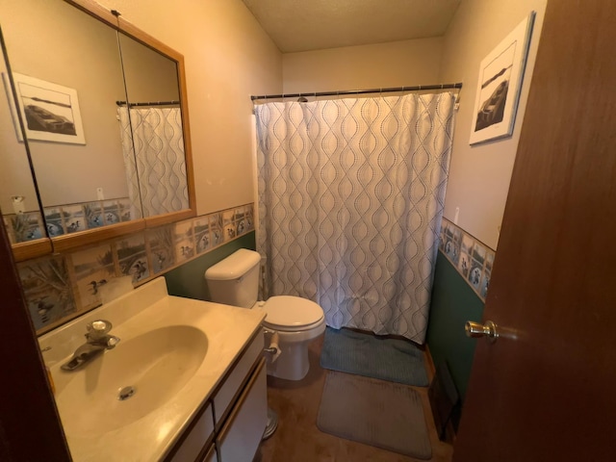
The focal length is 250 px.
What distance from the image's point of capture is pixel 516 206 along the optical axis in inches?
24.0

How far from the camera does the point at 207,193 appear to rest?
1358 mm

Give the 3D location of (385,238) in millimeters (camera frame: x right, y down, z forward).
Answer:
(559, 52, 1779)

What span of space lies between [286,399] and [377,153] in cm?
166

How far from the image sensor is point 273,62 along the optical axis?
2.06 metres

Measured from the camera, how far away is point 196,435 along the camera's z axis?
64 centimetres

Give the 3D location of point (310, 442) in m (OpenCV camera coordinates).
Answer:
(0.01, 1.08, 1.26)

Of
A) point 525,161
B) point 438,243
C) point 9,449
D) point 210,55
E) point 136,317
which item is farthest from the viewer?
point 438,243

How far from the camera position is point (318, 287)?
2.00 metres

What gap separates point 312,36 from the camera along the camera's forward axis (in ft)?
6.36

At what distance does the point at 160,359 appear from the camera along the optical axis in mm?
891

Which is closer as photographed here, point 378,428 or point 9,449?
point 9,449

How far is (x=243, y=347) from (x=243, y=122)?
142 centimetres

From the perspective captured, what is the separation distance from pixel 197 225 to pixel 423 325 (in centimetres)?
170

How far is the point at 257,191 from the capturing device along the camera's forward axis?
190cm

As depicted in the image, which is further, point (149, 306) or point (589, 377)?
point (149, 306)

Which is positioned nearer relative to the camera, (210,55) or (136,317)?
(136,317)

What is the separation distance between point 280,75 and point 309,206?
1.29m

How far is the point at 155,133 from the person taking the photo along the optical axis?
3.35ft

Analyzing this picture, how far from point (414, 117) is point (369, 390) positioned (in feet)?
5.73

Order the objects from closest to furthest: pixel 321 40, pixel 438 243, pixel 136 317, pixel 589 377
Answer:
pixel 589 377 → pixel 136 317 → pixel 438 243 → pixel 321 40

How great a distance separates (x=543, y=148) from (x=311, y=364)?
1734 mm

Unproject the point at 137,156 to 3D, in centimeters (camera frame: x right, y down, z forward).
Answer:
(-66, -29, 95)
